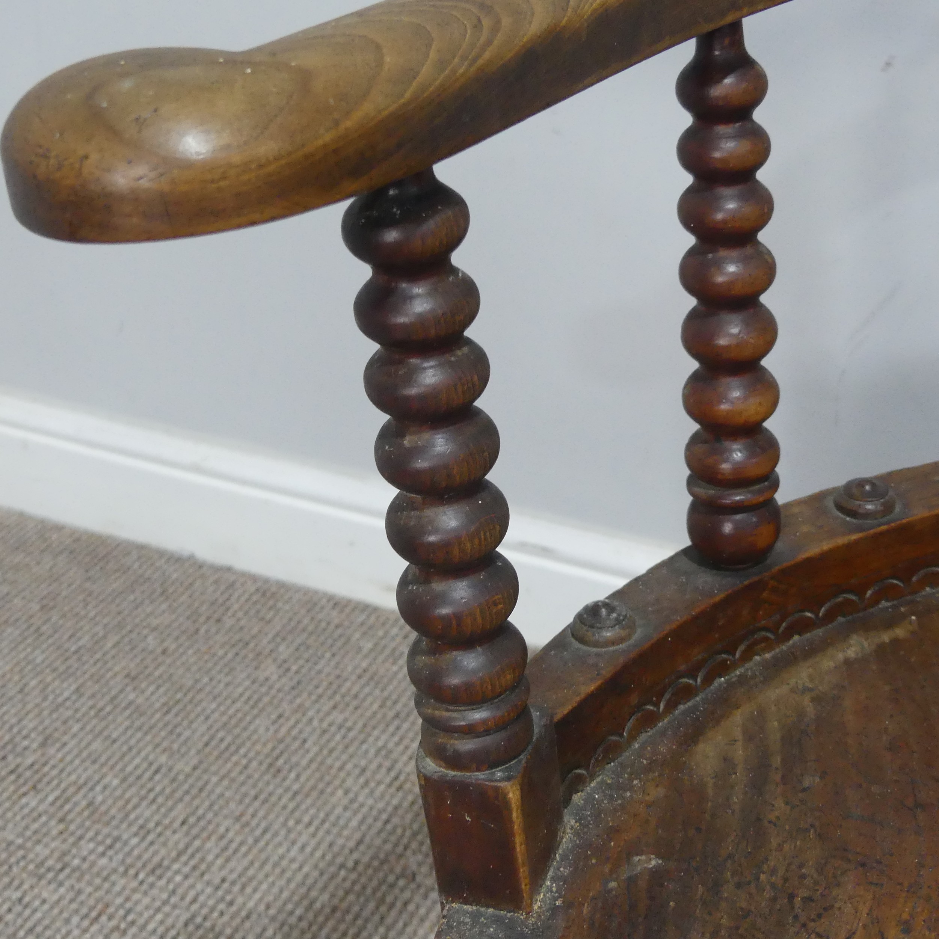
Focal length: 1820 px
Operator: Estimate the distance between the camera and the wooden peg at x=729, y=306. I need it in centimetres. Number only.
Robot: 64.4
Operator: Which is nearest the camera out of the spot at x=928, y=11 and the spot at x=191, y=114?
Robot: spot at x=191, y=114
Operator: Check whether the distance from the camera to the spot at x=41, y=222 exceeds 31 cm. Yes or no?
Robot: yes
